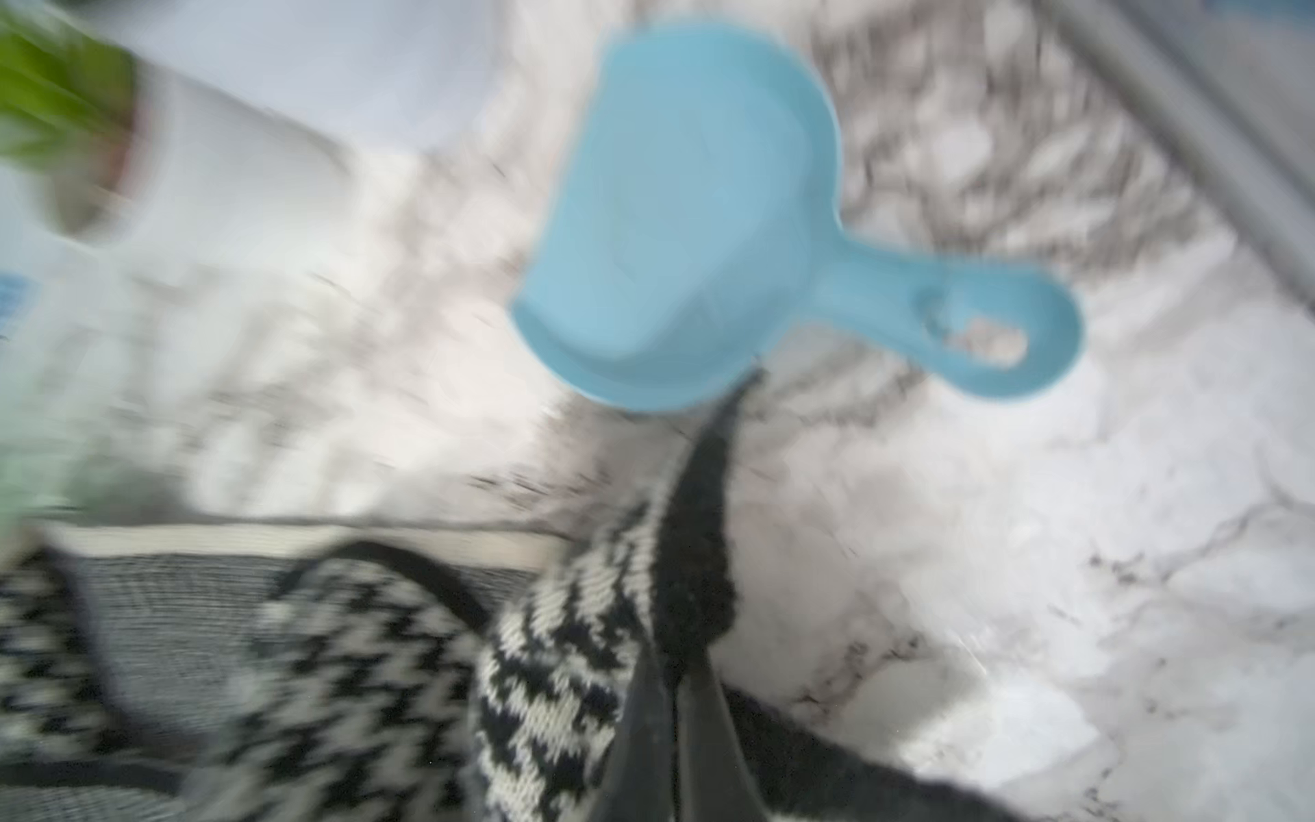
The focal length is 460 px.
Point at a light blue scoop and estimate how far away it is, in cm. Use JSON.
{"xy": [696, 249], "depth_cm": 19.8}
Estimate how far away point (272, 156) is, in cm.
21.1
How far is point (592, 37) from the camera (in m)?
0.216
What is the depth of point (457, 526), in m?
0.236
